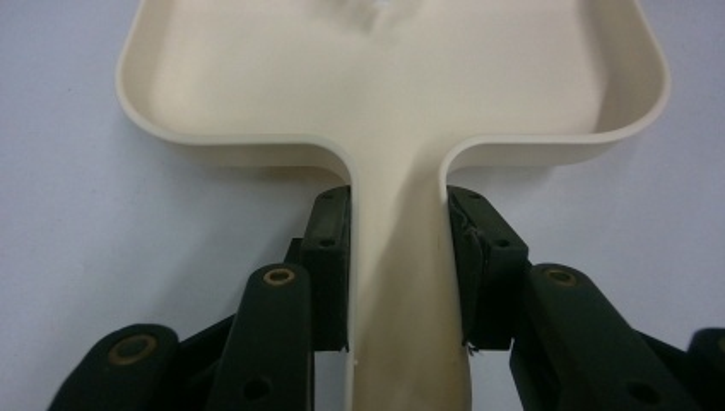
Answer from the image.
distance from camera to point (x=310, y=38)? Give it in inches. Tell me briefly.
=> About 5 inches.
Estimate the distance from the camera to point (x=21, y=79). Give it in inches. Tell me briefly.
=> 6 inches or so.
Can you tell how far point (x=347, y=211) is from the camera? Give it in inches. Tell me briefly.
=> Maybe 4 inches.
Need depth of point (x=563, y=151) from the camera. Give it in inches. Tell me briefly.
=> Depth: 4 inches.
Estimate depth: point (x=363, y=119). Give it in inches. Tell me briefly.
=> 5 inches from the camera.
